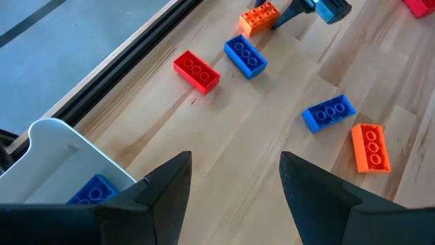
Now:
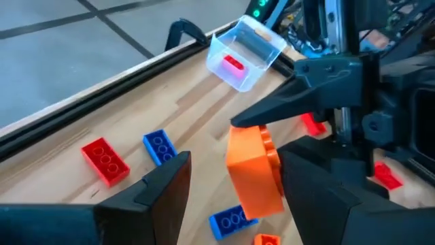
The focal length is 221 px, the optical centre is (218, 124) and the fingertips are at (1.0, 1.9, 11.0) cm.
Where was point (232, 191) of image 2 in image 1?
[321, 88]
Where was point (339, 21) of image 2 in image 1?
out of view
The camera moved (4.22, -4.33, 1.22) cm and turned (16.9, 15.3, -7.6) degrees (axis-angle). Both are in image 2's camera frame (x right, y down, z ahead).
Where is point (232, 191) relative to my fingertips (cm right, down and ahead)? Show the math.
Match in image 1: (321, 88)
Lens distortion: small
With the camera's turn undone = (321, 88) rotated by (-16.9, -15.3, 7.6) degrees = (255, 163)
Disparity in y = 163 - 191 = -28 px
Pixels from centre = 163 - 124 = 39 px
Depth = (focal length · move down - pixels from centre · move ahead) / disparity = (221 · (-4.33) - 39 · 1.22) / (-28) = (-956.93 - 47.58) / (-28) = -1004.51 / (-28) = 35.9 cm
Right of the camera ≈ 2.1 cm
Down from the camera ≈ 11.0 cm
Offset = (right, down, depth) - fingertips = (2.1, 11.0, 35.9) - (1.0, 1.9, 11.0) = (1.1, 9.1, 24.9) cm
Between the fingers? no
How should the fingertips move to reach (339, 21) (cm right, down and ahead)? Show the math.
Match in image 1: out of view, so can't triangulate
Depth by eye ≈ 16.3 cm
Right of the camera = (x - centre x) · depth / focal length = (339 - 218) · 16.3 / 221 = 8.9 cm
Down from the camera = (y - centre y) · depth / focal length = (21 - 124) · 16.3 / 221 = -7.6 cm
Offset = (right, down, depth) - fingertips = (8.9, -7.6, 16.3) - (1.0, 1.9, 11.0) = (7.9, -9.5, 5.3) cm
Between the fingers? no
